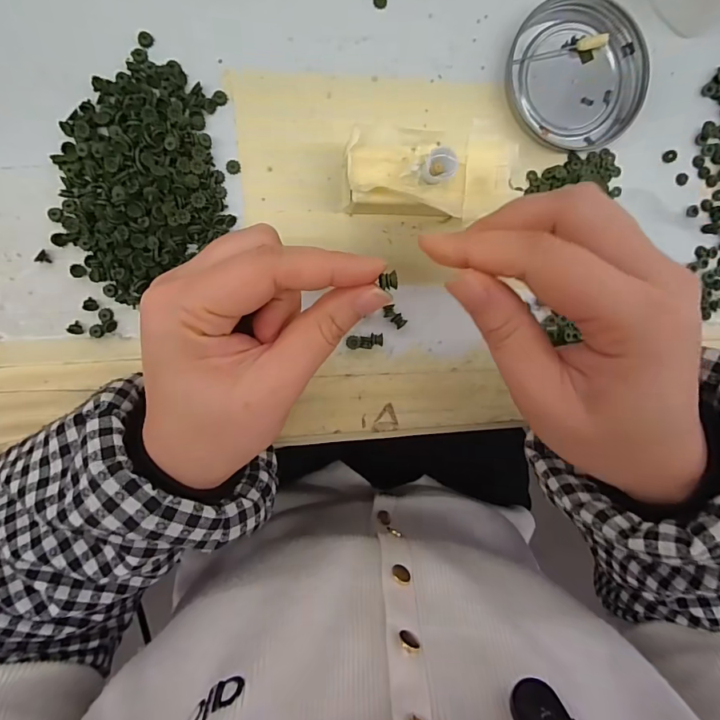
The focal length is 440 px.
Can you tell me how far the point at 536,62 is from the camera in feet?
0.764

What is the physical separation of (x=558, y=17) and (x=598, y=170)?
0.085 meters

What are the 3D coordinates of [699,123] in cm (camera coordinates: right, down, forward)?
(20.0, -14.0, 25.1)

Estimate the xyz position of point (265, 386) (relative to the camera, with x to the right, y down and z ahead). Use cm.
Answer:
(-3.6, 0.9, 16.7)

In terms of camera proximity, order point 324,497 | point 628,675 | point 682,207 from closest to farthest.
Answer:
1. point 628,675
2. point 682,207
3. point 324,497

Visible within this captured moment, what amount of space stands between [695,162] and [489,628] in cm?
28.5

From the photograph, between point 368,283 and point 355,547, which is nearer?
point 368,283

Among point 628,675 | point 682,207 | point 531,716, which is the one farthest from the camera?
point 682,207

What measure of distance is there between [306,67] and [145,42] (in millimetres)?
80

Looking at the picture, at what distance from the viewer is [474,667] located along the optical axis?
206 mm

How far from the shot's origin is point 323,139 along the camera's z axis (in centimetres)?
22.7

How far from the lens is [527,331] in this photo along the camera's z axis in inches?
6.15

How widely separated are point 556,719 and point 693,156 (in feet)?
0.971

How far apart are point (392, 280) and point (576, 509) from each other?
0.124 metres

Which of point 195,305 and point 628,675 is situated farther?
point 628,675

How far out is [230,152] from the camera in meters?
0.222

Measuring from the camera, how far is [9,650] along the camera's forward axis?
0.231m

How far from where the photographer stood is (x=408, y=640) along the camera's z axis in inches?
8.29

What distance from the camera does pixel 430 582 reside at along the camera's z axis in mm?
242

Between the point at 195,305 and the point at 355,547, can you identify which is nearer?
the point at 195,305

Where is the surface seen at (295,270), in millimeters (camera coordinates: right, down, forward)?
(-23, -32, 153)

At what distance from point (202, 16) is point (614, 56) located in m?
0.224

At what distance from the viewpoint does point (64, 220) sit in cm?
21.5
